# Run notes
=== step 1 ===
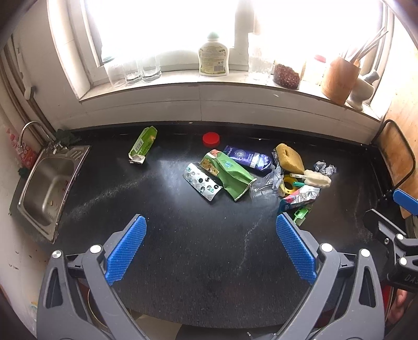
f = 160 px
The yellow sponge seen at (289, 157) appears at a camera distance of 342 mm.
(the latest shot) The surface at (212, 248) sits 300 mm from the camera.
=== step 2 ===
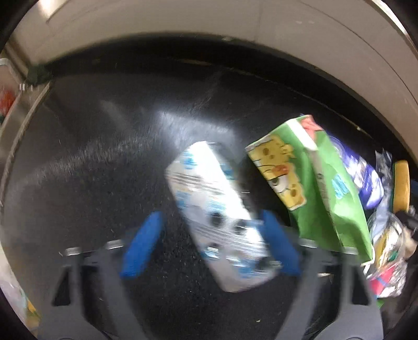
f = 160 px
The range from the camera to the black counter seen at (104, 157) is 127 mm.
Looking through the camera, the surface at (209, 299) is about 91 mm away.
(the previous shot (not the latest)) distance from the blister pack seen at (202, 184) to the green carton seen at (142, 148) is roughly 208 mm
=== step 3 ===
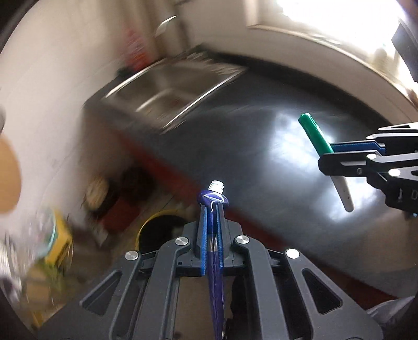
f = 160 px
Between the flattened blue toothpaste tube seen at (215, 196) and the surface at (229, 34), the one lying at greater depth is the surface at (229, 34).
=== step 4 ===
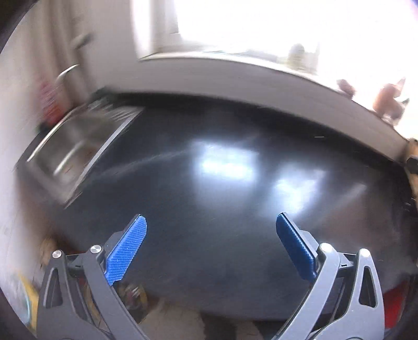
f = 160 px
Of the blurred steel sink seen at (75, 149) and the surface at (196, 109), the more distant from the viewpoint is the blurred steel sink seen at (75, 149).
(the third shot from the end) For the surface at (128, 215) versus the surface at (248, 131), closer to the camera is the surface at (128, 215).
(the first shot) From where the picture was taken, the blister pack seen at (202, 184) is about 366 mm away.
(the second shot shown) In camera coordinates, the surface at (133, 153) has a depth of 128 mm.
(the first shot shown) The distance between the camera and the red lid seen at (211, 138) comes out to 447 mm.
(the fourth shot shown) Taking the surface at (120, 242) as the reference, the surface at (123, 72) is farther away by 379 mm.
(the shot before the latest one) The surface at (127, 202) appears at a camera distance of 942 mm.
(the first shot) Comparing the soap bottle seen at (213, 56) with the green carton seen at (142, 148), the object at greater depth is the green carton.
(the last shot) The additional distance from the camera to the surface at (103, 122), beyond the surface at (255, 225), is 207 mm.
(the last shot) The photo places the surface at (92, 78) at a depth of 488 mm.
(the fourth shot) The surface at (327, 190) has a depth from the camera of 311 mm.
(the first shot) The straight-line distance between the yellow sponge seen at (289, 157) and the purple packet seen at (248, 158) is 106 mm.
